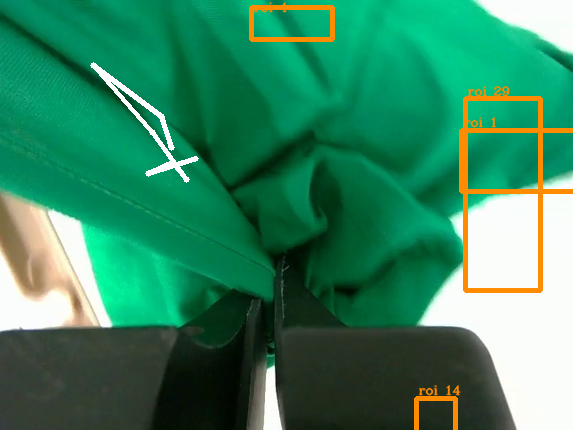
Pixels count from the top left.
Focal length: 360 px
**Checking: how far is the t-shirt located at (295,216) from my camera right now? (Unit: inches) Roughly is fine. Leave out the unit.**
5

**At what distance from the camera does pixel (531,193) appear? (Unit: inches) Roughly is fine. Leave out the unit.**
5

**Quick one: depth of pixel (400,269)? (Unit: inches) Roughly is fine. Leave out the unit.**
5

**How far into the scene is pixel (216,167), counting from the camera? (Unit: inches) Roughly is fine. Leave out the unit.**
5

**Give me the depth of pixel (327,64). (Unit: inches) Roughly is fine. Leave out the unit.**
5

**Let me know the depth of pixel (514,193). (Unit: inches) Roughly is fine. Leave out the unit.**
5

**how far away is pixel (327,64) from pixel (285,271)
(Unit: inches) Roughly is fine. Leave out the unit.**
3

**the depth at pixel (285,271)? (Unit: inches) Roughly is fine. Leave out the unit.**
5

